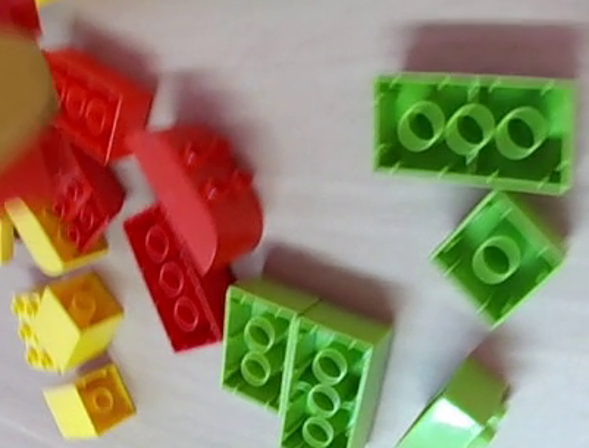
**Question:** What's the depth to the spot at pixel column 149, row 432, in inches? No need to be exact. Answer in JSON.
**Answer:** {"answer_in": 13}

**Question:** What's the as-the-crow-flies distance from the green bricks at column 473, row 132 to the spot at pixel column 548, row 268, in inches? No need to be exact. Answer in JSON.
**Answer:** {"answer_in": 2}

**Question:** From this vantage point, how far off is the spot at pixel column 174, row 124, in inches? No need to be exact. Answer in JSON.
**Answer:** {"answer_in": 11}

